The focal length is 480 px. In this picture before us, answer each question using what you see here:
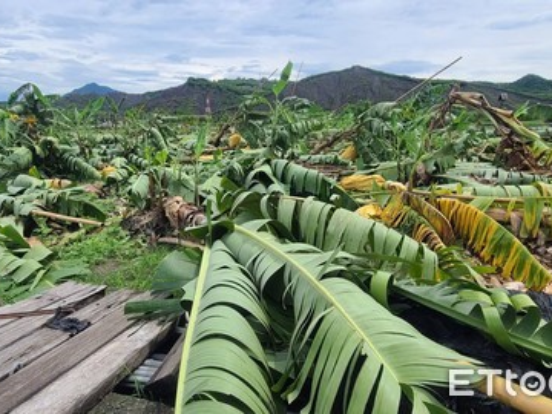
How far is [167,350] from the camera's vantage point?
7.06 feet

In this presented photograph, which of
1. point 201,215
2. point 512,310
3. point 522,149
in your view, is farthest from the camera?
point 522,149

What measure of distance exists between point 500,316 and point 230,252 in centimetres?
129

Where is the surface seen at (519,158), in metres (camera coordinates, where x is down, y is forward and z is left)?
(-0.53, 5.34, -2.65)

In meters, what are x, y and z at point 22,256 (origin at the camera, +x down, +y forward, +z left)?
(0.36, 3.48, 1.84)

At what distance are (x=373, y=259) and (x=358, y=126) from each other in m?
4.65

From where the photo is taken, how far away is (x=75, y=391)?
1.69m

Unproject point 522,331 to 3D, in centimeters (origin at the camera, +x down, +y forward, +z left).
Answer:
(38, 149, -75)

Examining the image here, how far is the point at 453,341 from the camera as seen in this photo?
168cm

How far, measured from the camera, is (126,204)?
5170 mm

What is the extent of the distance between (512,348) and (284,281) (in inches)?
34.3

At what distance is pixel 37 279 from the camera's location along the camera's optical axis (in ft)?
10.1

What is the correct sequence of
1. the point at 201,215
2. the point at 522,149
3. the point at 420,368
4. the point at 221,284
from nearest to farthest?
the point at 420,368 < the point at 221,284 < the point at 201,215 < the point at 522,149

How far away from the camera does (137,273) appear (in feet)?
10.9

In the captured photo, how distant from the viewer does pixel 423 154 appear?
14.4 feet

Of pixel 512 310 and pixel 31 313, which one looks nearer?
pixel 512 310

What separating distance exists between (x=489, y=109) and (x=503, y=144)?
2.27 feet

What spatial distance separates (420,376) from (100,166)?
7.04 meters

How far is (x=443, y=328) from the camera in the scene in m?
1.75

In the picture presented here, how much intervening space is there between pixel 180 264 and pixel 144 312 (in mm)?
333

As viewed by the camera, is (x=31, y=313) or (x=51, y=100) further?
(x=51, y=100)

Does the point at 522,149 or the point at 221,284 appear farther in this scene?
the point at 522,149

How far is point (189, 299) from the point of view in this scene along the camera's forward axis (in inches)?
75.6
